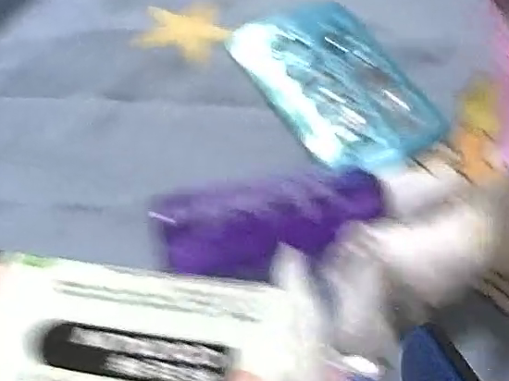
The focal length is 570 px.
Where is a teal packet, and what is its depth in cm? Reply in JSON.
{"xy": [341, 80], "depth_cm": 26.4}
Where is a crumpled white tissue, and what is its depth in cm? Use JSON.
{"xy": [433, 256], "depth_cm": 18.5}
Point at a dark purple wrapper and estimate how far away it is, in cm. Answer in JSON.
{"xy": [257, 219], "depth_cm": 20.4}
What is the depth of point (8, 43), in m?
0.281
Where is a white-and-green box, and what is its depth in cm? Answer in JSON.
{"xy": [118, 367], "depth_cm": 16.9}
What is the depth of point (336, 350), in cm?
19.5
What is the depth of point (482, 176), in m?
0.240
